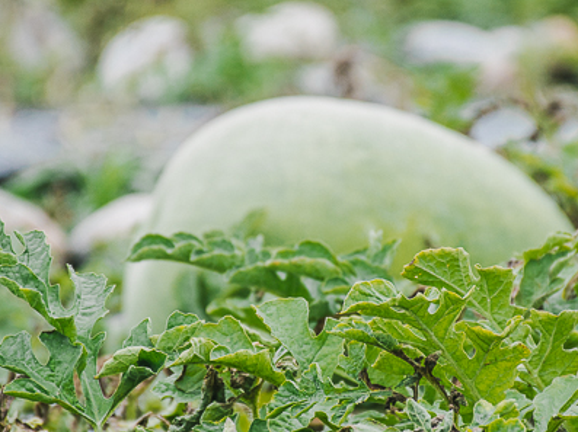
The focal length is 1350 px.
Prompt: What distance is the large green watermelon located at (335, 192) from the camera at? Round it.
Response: Roughly 118 cm

